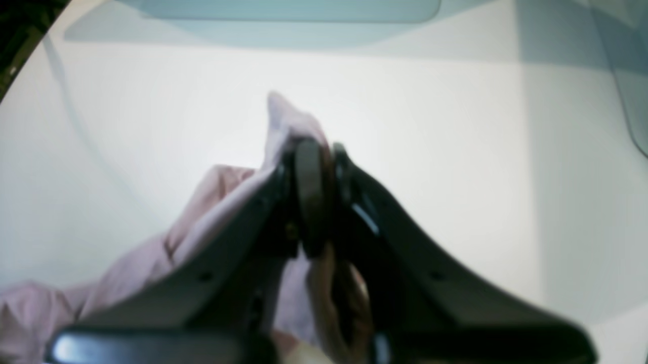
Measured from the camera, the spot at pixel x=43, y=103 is 18.7 inches away.
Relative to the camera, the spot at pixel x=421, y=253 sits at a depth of 2.5 inches.
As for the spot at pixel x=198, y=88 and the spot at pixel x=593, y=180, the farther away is the spot at pixel x=198, y=88.
